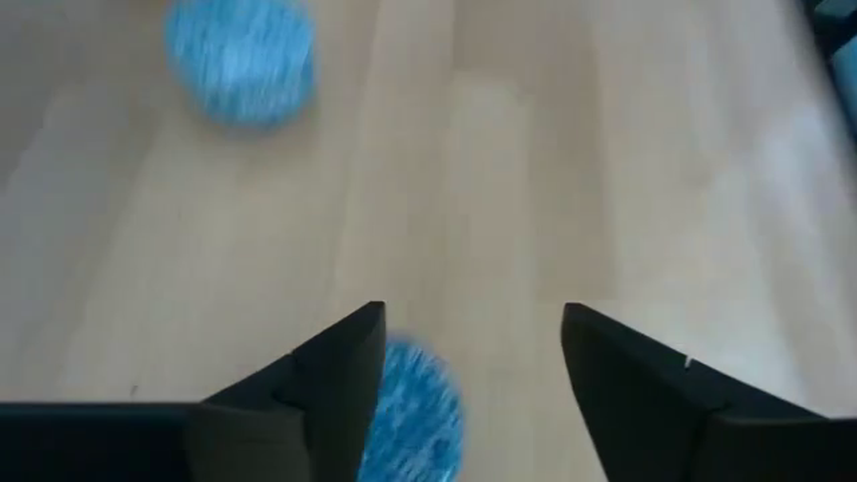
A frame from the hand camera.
- Estimate the vertical offset, in the gripper frame, from the end-effector axis to the blue patterned holder near (239, 40). (Unit: cm) Return JSON. Use signs: + is down.
- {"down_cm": -7.5}
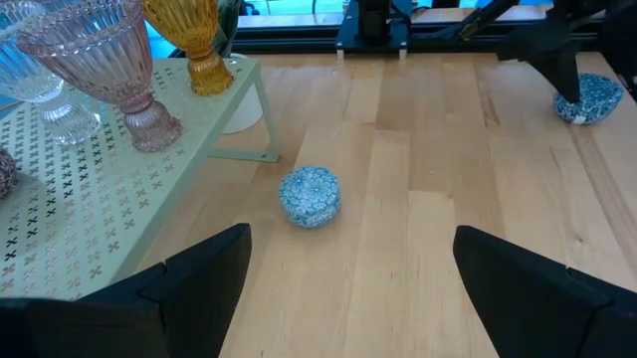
- Estimate the vertical offset, in the gripper frame, from the end-effector axis to the pink patterned holder near (87, 41). (Unit: cm) Return JSON. Count down as positive.
- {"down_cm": -6.8}
